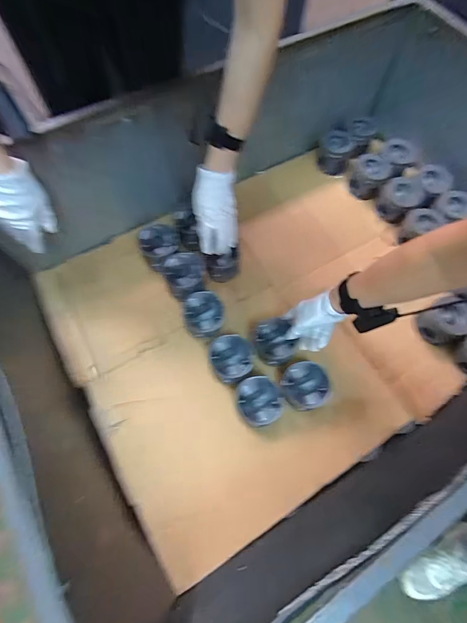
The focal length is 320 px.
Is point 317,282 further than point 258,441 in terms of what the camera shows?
Yes

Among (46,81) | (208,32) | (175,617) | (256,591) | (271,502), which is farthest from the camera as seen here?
(46,81)

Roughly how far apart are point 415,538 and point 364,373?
0.392 meters

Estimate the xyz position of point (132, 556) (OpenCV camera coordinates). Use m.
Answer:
(-0.166, 0.403, 0.530)

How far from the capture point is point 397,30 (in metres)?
0.743

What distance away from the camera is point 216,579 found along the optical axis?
530 millimetres

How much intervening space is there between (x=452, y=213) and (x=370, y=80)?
1.322 feet

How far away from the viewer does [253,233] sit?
2.656ft

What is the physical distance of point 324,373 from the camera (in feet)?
2.097

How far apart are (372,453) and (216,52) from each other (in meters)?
0.952

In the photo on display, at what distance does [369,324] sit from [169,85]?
563mm

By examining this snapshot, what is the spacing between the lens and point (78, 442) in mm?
600

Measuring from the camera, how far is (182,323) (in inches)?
28.49

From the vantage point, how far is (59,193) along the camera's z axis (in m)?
0.629

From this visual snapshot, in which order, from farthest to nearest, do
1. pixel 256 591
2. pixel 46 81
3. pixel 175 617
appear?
pixel 46 81 → pixel 175 617 → pixel 256 591

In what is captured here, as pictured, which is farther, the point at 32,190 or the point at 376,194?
the point at 376,194

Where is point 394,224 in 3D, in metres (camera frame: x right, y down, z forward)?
(0.414, -0.223, 0.827)

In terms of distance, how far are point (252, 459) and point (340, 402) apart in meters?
0.213

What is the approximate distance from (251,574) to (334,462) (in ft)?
0.813

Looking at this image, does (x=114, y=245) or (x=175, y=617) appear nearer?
(x=175, y=617)

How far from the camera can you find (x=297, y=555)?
17.87 inches

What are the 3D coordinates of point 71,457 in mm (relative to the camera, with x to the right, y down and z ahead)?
(-291, 262, 576)

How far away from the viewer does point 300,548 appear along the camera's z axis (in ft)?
1.549
